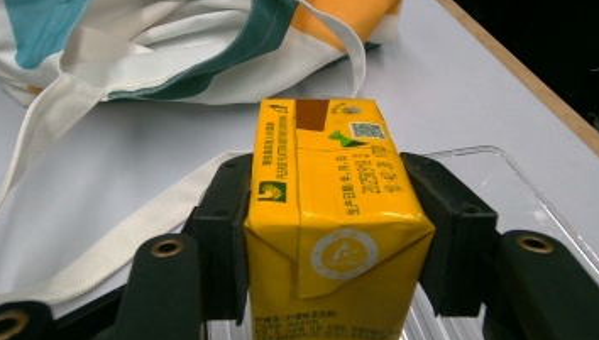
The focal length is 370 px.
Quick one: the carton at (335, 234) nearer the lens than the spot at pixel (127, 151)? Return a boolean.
true

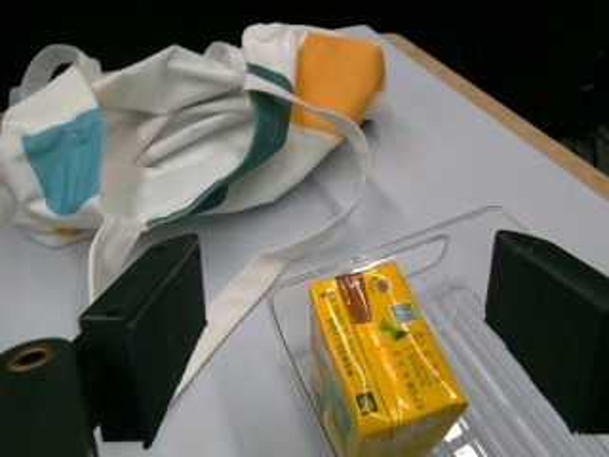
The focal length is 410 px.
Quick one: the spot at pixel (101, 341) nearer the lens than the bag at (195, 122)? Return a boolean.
true

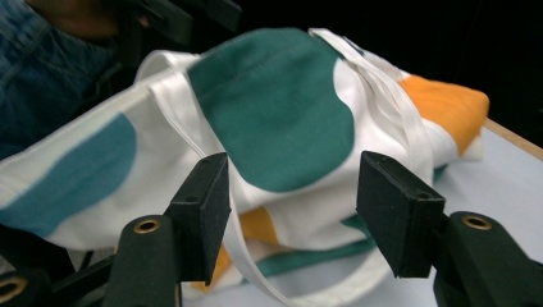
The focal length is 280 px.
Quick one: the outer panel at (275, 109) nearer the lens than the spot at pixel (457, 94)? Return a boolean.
true

